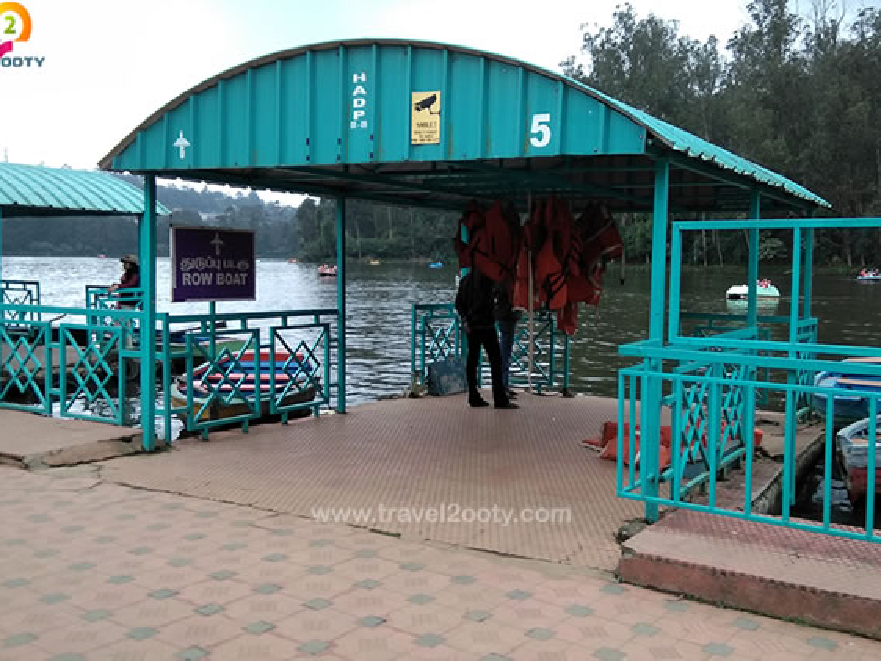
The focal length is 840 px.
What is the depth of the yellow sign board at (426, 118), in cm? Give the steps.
Edge pixels: (426, 91), (426, 145)
Actual size ≈ 39.9 cm
Size in the image = 145 - 91 = 54 px
Depth = focal length × actual size / size in the image = 840 × 39.9 / 54 = 620.7 cm
